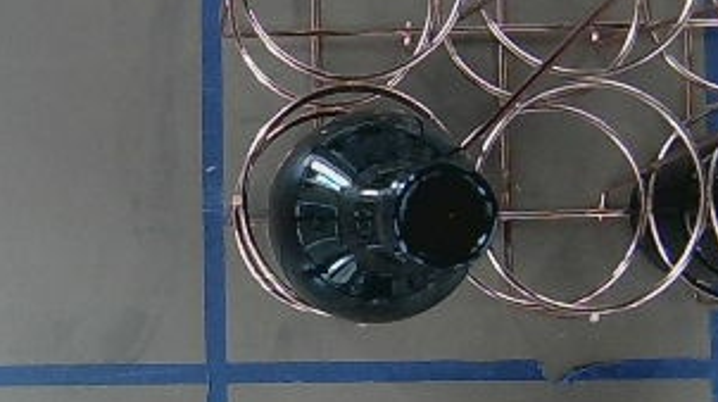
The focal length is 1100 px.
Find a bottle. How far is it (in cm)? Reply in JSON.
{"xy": [381, 212], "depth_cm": 28.0}
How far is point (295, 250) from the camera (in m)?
0.359
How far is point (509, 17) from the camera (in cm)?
52.1
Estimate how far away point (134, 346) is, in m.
0.522
